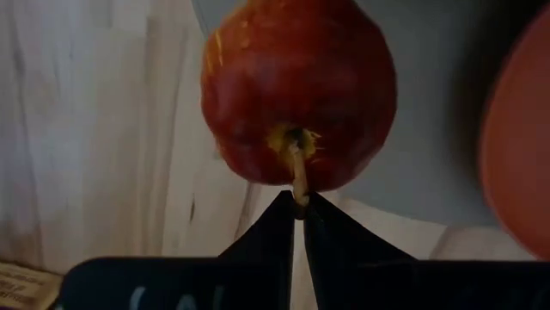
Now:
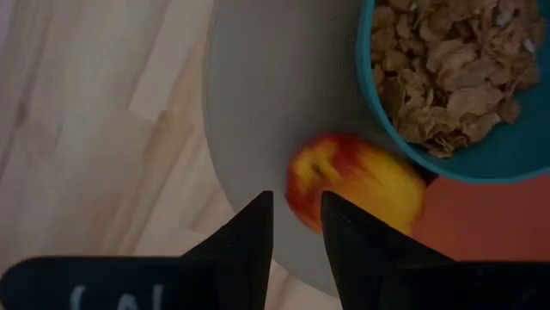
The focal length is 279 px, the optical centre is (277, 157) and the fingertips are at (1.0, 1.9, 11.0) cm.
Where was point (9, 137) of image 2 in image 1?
[16, 89]
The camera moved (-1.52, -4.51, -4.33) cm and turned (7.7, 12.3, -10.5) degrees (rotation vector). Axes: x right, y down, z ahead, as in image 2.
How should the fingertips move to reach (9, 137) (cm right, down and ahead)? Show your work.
Match in image 1: (16, 89)
Lens distortion: small
Corrected for the turn = (16, 89) rotated by (-7.7, -12.3, 10.5) degrees = (-91, 52)
Parallax in x = -91 - 9 = -100 px
Pixels from centre = -91 - 277 = -368 px
Depth = (focal length × move right - pixels from centre × move ahead) / parallax = (279 × (-1.52) - (-368) × (-4.33)) / (-100) = (-424.08 - 1593.44) / (-100) = -2017.52 / (-100) = 20.2 cm
Right of the camera ≈ -19.7 cm
Down from the camera ≈ -1.5 cm
From the fingertips = (right, down, depth) - fingertips = (-19.7, -1.5, 20.2) - (1.0, 1.9, 11.0) = (-20.7, -3.4, 9.2) cm
If I closed now, would that point be between the fingertips? no
